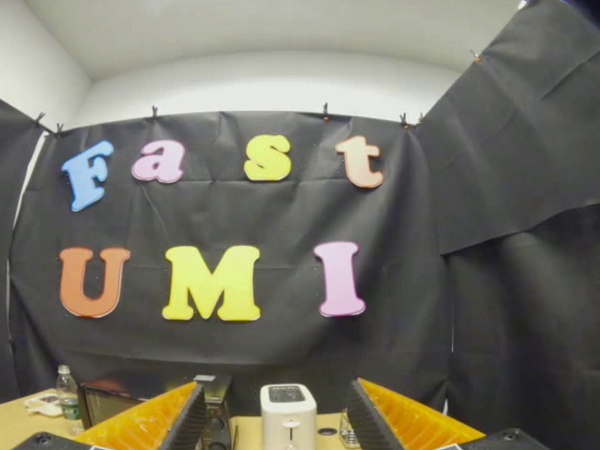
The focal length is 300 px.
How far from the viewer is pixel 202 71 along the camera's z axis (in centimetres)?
180.8

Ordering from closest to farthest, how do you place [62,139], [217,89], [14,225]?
1. [14,225]
2. [62,139]
3. [217,89]

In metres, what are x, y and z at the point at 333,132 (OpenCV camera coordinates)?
(0.160, -0.487, 1.302)

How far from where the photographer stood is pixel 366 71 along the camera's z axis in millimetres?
1975

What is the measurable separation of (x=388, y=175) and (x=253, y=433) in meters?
1.179

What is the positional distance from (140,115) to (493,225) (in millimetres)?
1589

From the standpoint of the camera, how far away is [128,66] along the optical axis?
1824 mm

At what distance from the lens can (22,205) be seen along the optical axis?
0.825 metres

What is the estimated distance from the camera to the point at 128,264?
937mm

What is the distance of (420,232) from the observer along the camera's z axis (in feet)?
3.699

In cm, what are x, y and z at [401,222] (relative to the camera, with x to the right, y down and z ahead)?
(40.8, -2.3, 114.0)

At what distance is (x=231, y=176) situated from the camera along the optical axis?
1.144 metres

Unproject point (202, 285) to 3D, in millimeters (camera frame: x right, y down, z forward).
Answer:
(-336, 235, 961)

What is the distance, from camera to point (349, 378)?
87.9cm

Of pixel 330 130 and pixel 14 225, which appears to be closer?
pixel 14 225

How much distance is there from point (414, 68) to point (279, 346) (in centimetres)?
259.5

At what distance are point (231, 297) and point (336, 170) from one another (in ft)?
2.329

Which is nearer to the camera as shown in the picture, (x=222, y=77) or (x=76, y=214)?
(x=76, y=214)

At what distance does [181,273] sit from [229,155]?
1.896ft

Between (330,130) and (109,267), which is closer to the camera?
(109,267)

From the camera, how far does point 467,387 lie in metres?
0.773

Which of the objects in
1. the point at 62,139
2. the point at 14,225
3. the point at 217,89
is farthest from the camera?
the point at 217,89

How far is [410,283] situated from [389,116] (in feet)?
3.218
